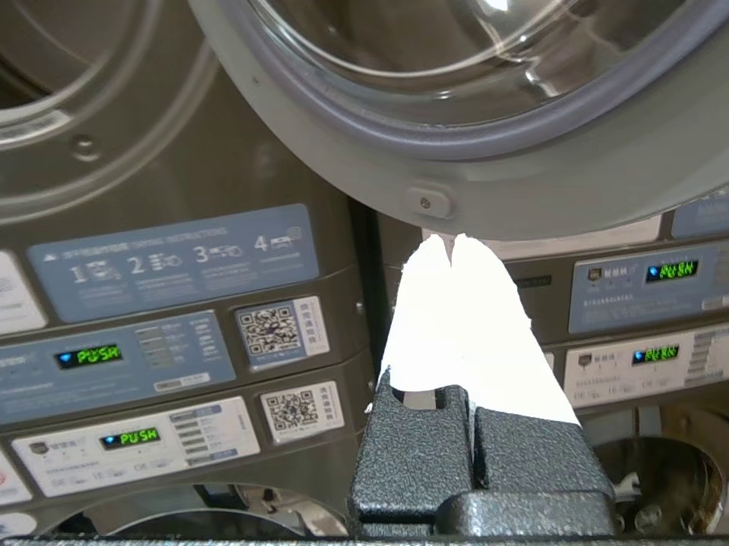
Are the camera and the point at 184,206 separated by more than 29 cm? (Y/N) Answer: Y.
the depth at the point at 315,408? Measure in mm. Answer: Depth: 689 mm.
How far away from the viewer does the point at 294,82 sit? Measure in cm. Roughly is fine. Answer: Its depth is about 39 cm.
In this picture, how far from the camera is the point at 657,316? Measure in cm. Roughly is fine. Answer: Estimated at 62 cm.
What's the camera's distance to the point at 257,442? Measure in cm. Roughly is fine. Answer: Maybe 70 cm.
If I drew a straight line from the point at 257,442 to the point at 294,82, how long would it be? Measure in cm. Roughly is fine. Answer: Best guess: 50 cm.
